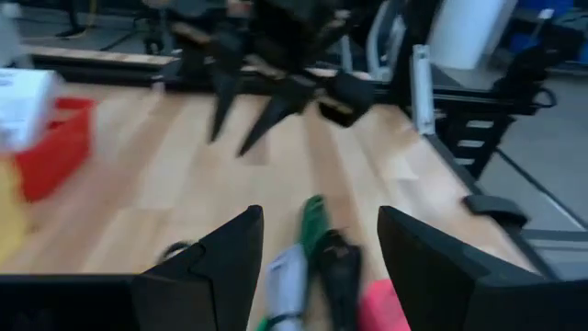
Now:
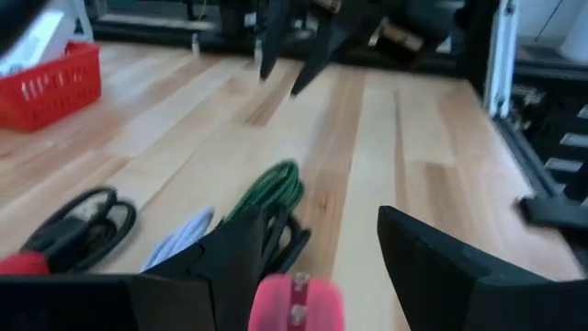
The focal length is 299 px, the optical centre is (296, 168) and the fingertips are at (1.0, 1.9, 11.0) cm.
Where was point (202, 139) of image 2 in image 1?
[222, 181]
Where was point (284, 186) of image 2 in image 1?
[321, 214]
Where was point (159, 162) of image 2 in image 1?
[197, 209]
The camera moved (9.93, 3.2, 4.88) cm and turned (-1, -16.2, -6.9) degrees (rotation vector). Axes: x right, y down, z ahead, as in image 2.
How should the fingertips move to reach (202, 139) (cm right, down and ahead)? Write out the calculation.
Same point in image 1: (222, 181)
Lens distortion: small
Without the rotation = (222, 181) rotated by (1, 16.2, 6.9) degrees = (307, 172)
Parallax in x = 307 - 202 = 105 px
Pixels from centre = 307 - 296 = 11 px
Depth = (focal length * move right - pixels from centre * move ahead) / parallax = (299 * 9.93 - 11 * 4.88) / 105 = (2969.07 - 53.68) / 105 = 2915.39 / 105 = 27.8 cm
Right of the camera = (x - centre x) * depth / focal length = (202 - 296) * 27.8 / 299 = -8.7 cm
Down from the camera = (y - centre y) * depth / focal length = (139 - 168) * 27.8 / 299 = -2.7 cm
From the fingertips = (right, down, depth) - fingertips = (-8.7, -2.7, 27.8) - (1.0, 1.9, 11.0) = (-9.7, -4.6, 16.8) cm
If I closed now, would that point be between the fingertips? no
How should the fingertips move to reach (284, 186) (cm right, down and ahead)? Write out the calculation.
Same point in image 1: (321, 214)
Lens distortion: small
Without the rotation = (321, 214) rotated by (1, 16.2, 6.9) degrees = (404, 220)
Parallax in x = 404 - 284 = 120 px
Pixels from centre = 404 - 296 = 108 px
Depth = (focal length * move right - pixels from centre * move ahead) / parallax = (299 * 9.93 - 108 * 4.88) / 120 = (2969.07 - 527.04) / 120 = 2442.03 / 120 = 20.4 cm
Right of the camera = (x - centre x) * depth / focal length = (284 - 296) * 20.4 / 299 = -0.8 cm
Down from the camera = (y - centre y) * depth / focal length = (186 - 168) * 20.4 / 299 = 1.2 cm
From the fingertips = (right, down, depth) - fingertips = (-0.8, 1.2, 20.4) - (1.0, 1.9, 11.0) = (-1.8, -0.7, 9.4) cm
If I closed now, would that point be between the fingertips? no
